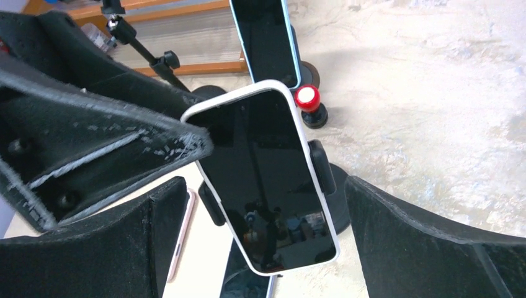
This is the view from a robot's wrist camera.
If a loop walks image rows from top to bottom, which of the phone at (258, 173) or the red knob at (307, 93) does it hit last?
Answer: the phone
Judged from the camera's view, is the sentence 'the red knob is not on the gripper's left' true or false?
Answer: true
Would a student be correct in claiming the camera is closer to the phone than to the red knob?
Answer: yes
